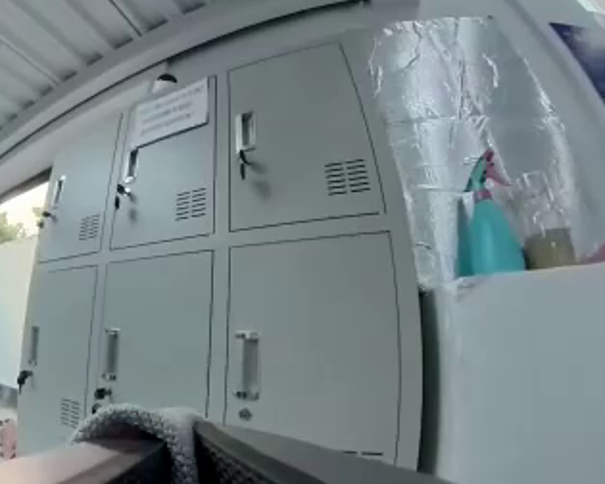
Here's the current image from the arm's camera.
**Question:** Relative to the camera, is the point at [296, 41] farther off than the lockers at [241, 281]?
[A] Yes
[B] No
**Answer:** A

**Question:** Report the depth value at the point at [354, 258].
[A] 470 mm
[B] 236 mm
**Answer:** A

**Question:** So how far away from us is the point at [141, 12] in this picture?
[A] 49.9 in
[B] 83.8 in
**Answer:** A

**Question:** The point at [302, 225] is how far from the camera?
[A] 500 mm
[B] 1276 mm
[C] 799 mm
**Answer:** A

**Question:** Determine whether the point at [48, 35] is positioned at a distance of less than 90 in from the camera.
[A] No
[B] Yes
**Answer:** B

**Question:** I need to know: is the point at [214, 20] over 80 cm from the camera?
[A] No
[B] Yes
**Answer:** B

